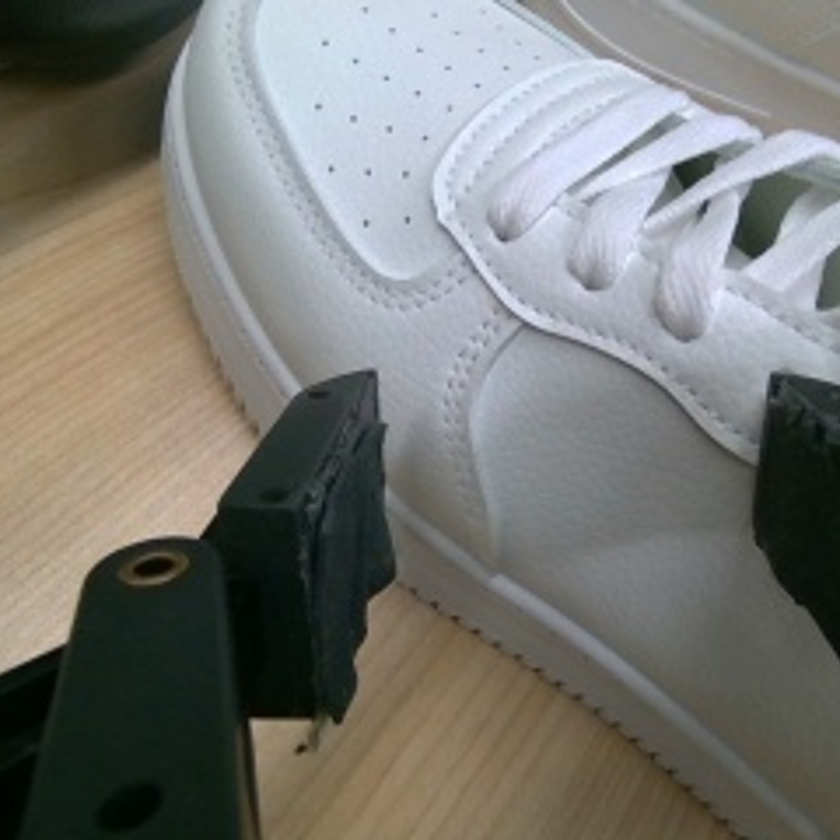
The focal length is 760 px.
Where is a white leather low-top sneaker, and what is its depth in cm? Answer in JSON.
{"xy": [474, 218], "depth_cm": 12.4}
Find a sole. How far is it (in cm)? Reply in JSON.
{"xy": [477, 596], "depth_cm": 14.5}
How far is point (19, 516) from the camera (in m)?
0.15
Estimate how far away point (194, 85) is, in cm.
14.8
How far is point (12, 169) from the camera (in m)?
0.17
